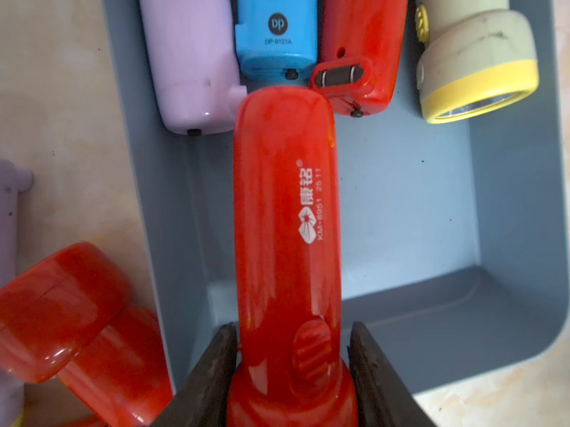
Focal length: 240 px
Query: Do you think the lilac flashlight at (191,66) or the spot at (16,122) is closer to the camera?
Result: the lilac flashlight at (191,66)
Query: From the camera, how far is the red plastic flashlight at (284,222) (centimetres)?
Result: roughly 6.2 centimetres
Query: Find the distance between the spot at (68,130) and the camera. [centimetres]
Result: roughly 11.7 centimetres
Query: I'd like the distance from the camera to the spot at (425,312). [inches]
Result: roughly 5.6 inches
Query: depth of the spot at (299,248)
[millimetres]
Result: roughly 62 millimetres
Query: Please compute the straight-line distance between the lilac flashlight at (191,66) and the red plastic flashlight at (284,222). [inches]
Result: roughly 2.8 inches
